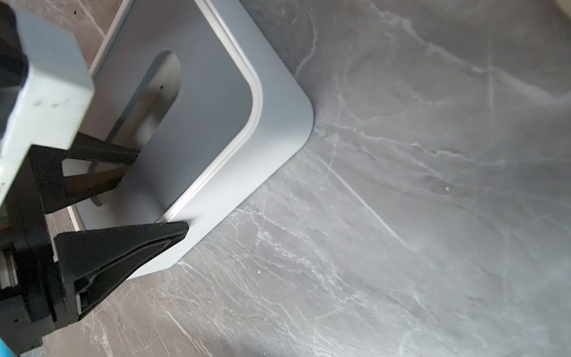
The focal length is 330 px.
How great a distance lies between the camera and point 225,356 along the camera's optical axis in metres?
0.231

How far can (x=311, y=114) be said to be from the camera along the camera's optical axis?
0.656 ft

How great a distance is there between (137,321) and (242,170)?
0.664ft

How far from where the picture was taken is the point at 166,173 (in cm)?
17.8

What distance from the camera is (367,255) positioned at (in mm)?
188

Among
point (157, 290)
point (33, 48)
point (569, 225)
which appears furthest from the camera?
point (157, 290)

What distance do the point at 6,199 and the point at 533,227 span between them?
227 mm

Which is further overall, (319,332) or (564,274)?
(319,332)

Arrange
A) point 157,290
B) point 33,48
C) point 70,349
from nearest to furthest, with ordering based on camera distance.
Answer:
point 33,48, point 157,290, point 70,349

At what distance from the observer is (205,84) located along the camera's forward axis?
164mm

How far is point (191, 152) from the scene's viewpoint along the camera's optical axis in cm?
16.9

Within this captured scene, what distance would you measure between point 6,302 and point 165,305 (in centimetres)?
16.3

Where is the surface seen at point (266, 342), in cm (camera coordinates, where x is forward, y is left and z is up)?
(21.5, 1.4, -10.3)

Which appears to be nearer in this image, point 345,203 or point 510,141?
point 510,141

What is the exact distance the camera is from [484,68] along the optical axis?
169 millimetres

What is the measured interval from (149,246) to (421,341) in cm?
14.7

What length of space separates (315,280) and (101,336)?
0.258 meters

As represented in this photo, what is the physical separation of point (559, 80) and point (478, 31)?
0.116ft

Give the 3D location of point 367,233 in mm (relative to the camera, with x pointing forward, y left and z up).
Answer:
(188, -42, -28)

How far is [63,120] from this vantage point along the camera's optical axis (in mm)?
97

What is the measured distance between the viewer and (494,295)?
0.164m

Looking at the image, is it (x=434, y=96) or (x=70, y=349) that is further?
(x=70, y=349)

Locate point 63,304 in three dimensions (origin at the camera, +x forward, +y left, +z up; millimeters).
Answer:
(130, 101, -54)
